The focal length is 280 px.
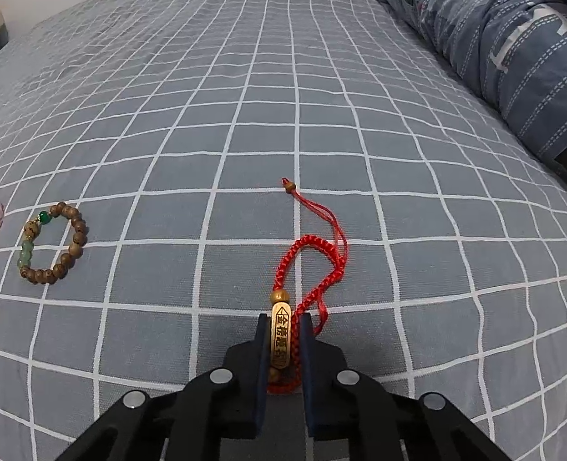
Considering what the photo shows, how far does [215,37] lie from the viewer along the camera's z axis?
0.358 meters

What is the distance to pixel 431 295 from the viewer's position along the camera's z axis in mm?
129

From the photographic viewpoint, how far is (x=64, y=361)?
3.88 inches

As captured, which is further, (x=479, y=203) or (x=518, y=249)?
(x=479, y=203)

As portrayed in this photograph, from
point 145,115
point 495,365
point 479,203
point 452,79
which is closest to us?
point 495,365

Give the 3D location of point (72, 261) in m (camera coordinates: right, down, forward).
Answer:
(-0.123, 0.015, 0.128)

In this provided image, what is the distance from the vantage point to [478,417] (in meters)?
0.093

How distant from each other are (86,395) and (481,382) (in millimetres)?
201

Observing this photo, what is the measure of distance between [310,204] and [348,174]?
0.039 metres

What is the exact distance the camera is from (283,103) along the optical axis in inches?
9.13

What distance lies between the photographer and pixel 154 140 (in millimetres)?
195

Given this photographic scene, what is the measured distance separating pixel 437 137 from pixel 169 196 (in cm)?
22.7

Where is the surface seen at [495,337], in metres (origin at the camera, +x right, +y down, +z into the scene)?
(0.119, 0.057, 0.115)

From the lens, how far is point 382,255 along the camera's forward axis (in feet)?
0.469

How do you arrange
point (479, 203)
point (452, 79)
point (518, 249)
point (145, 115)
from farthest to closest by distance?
1. point (452, 79)
2. point (145, 115)
3. point (479, 203)
4. point (518, 249)

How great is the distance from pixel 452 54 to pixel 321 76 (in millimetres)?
284

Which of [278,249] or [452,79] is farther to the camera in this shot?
[452,79]

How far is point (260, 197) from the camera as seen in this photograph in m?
0.163

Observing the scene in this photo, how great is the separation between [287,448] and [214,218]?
0.122m

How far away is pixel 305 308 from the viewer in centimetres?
12.6

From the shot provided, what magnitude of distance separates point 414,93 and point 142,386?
368mm

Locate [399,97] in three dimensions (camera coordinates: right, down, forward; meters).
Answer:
(0.125, -0.148, 0.264)
